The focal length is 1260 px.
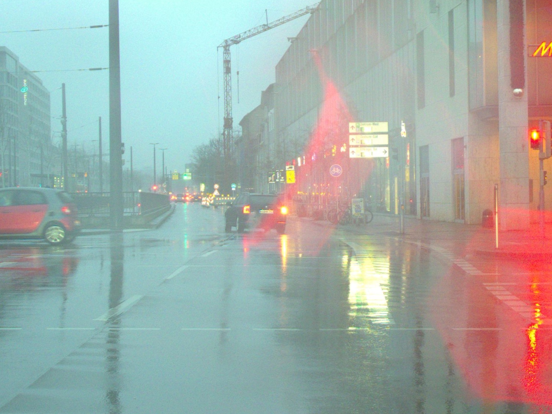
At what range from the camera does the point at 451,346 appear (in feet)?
184

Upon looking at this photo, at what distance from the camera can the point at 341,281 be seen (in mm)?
57002

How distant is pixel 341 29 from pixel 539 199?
15047mm

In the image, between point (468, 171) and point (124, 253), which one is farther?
point (468, 171)

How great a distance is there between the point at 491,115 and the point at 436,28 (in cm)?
1011

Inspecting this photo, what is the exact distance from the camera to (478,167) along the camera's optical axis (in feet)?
168

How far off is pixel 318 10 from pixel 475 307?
49.0 ft

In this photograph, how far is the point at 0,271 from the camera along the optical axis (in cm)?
3291

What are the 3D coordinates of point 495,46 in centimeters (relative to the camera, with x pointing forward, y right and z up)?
(4839, 842, 613)

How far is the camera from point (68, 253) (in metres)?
32.9

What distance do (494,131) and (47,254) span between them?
2020cm

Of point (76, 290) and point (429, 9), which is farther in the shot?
point (429, 9)

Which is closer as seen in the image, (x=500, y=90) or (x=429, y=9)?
(x=500, y=90)

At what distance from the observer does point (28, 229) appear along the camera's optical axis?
33043 millimetres

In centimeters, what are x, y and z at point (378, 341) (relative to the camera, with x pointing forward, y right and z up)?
(5673, 465, -600)

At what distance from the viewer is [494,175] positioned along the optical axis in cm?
5097

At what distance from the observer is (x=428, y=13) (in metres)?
61.6

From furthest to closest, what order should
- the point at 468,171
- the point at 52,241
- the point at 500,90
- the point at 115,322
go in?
1. the point at 468,171
2. the point at 500,90
3. the point at 52,241
4. the point at 115,322

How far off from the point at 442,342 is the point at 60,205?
27471 millimetres

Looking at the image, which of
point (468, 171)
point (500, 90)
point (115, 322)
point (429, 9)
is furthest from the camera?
point (429, 9)

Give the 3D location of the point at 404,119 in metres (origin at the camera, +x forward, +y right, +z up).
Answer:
(56.67, 5.77, 3.90)

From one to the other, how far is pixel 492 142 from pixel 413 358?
11.1 m

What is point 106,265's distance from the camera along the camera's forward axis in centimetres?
3316
